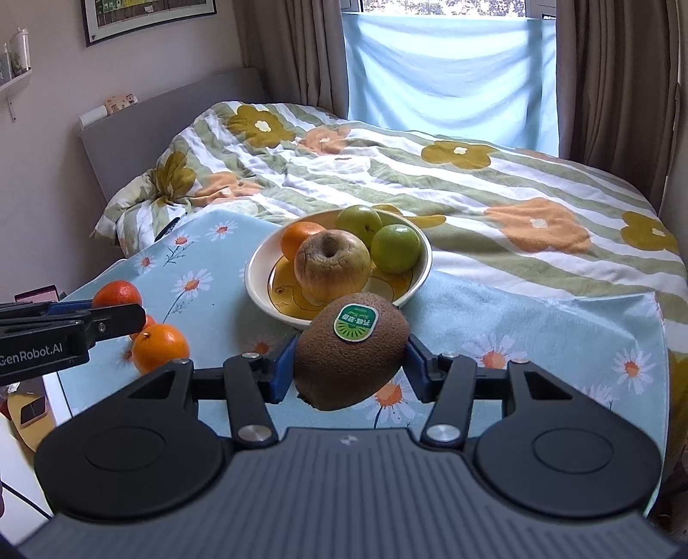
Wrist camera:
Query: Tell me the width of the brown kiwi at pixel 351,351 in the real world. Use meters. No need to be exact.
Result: 0.05 m
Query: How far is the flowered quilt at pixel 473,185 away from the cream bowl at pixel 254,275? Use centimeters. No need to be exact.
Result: 75 cm
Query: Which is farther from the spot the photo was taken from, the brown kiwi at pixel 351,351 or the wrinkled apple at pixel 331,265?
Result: The wrinkled apple
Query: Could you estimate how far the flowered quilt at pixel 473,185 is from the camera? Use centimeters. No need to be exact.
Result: 87 cm
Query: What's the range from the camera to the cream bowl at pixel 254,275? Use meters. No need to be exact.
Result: 0.34 m
